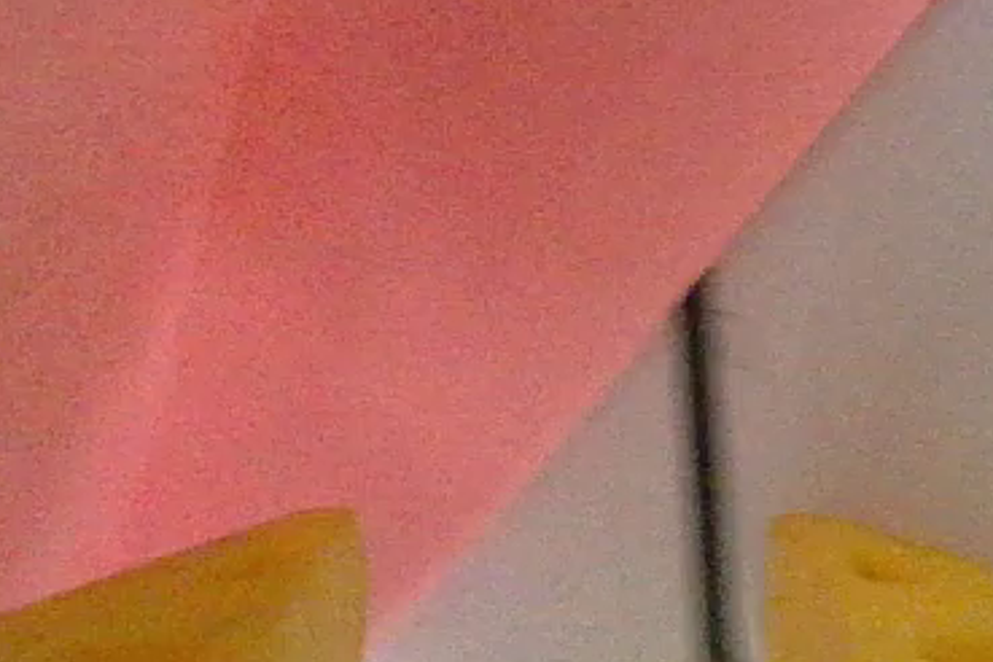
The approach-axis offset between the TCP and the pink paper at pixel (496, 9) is 4.3 cm.
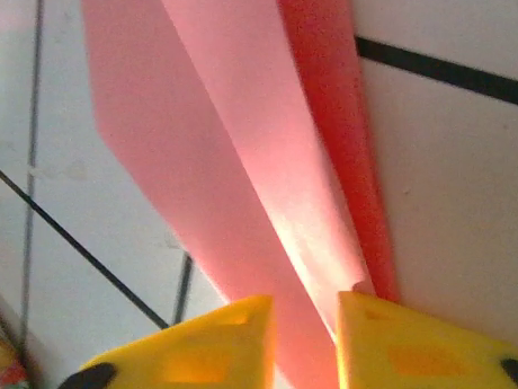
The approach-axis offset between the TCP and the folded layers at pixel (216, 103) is 4.0 cm.
